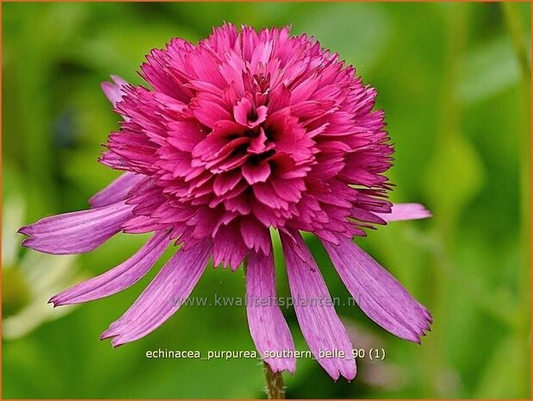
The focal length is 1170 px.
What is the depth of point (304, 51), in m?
0.23
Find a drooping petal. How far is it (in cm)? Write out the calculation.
Location: (316, 309)
Edge pixels: (283, 233), (349, 379)
Apparent size = sqrt((349 - 283)^2 + (379 - 233)^2) = 160 px
Real size ≈ 3.0 cm
Distance = focal length * real size / apparent size = 1170 * 3.0 / 160 = 21.9 cm
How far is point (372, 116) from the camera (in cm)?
22.7
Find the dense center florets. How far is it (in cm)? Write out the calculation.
Location: (252, 141)
Edge pixels: (113, 134), (392, 152)
Apparent size = sqrt((392 - 113)^2 + (152 - 134)^2) = 280 px
Real size ≈ 5.3 cm
Distance = focal length * real size / apparent size = 1170 * 5.3 / 280 = 22.1 cm
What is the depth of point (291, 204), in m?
0.22
